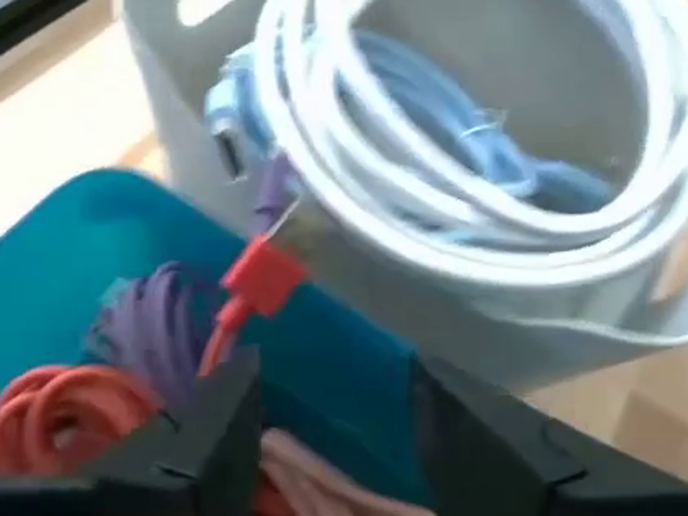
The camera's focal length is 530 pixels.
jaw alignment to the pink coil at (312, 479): 0.00 m left, 0.05 m down
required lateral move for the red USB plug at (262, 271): left
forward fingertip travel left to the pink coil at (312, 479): 0.03 m
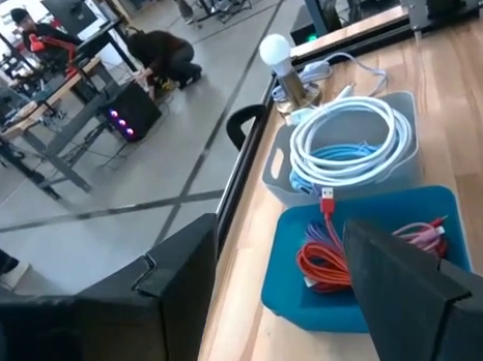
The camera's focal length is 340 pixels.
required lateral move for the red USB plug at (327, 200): right
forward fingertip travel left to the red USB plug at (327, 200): 0.25 m
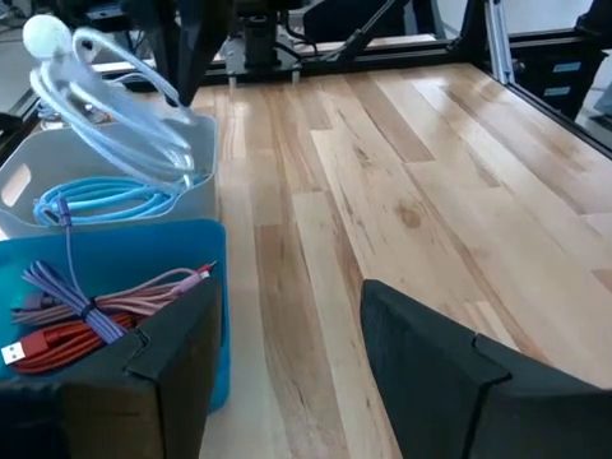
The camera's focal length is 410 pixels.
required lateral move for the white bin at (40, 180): left
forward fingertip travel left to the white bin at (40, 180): 0.33 m
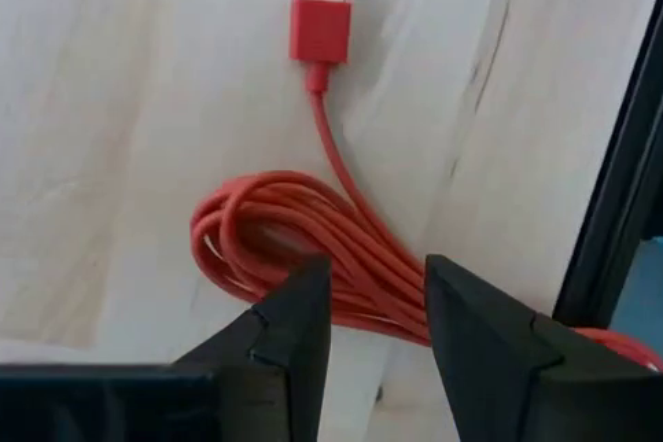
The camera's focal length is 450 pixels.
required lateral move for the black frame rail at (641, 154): right
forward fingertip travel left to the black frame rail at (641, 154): 0.05 m
